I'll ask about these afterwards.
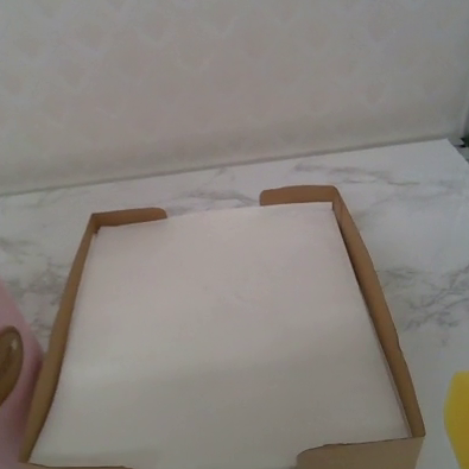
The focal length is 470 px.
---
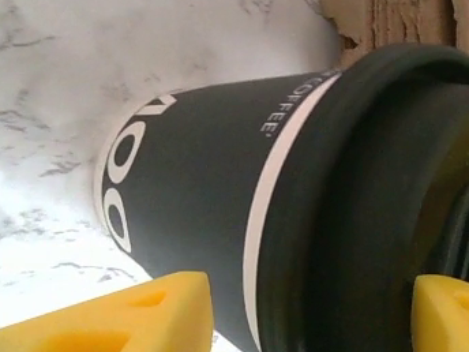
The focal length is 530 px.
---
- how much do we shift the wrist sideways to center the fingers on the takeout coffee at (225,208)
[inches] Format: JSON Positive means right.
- {"right_in": -0.7}
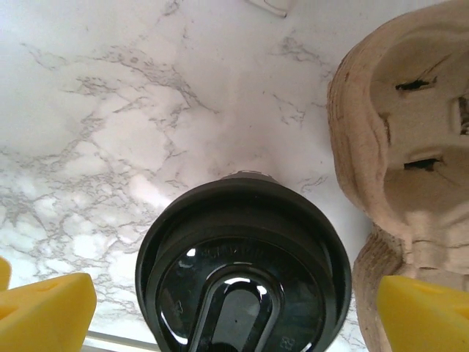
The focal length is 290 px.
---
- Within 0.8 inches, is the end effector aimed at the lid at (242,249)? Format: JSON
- {"value": true}
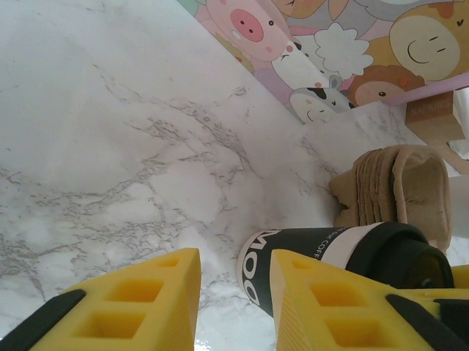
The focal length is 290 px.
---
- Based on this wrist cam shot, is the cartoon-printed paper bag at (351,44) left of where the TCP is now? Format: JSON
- {"value": false}
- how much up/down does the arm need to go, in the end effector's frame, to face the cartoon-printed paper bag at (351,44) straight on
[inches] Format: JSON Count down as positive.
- {"down_in": -2.2}
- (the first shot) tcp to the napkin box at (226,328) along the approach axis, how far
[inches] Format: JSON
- {"value_in": 6.7}
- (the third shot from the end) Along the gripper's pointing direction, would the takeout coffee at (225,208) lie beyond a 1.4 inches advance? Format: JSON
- {"value": false}
